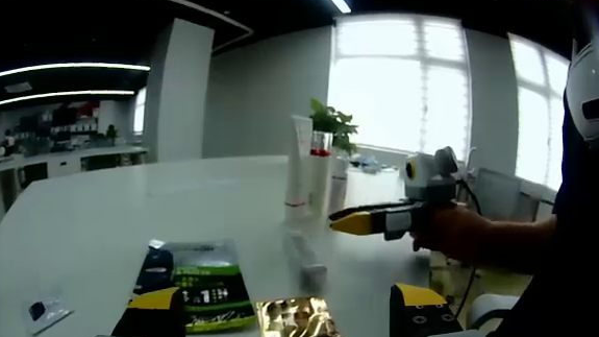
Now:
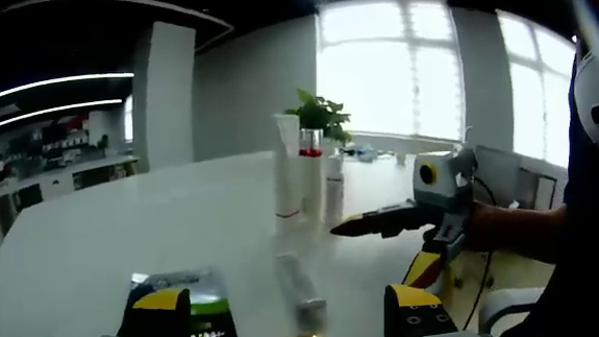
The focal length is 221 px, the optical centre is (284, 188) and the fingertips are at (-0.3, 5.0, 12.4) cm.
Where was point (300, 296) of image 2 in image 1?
[304, 263]
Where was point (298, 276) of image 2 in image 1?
[303, 249]
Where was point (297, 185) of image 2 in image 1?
[306, 180]
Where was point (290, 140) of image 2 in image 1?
[303, 138]
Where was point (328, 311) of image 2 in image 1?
[328, 277]
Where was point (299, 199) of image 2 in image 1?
[307, 193]
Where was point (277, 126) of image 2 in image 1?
[294, 126]
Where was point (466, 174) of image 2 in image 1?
[444, 174]
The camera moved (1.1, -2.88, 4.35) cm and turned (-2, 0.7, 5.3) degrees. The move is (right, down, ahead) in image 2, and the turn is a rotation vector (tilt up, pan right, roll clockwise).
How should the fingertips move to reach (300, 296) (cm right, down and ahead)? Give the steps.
Match in image 1: (304, 263)
Lens distortion: too large to triangulate
Depth by eye ≈ 17.6 cm
Right of the camera ≈ 1.4 cm
Down from the camera ≈ 9.4 cm
From the fingertips = (right, down, depth) − fingertips = (1.4, 9.4, 17.6) − (-0.3, 5.0, 12.4) = (1.7, 4.4, 5.2) cm
Between the fingers? no
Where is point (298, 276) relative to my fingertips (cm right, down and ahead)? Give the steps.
Match in image 1: (303, 249)
Lens distortion: too large to triangulate
Depth by eye ≈ 20.3 cm
Right of the camera ≈ 1.3 cm
Down from the camera ≈ 8.5 cm
From the fingertips = (right, down, depth) − fingertips = (1.3, 8.5, 20.3) − (-0.3, 5.0, 12.4) = (1.6, 3.5, 7.9) cm
Between the fingers? no
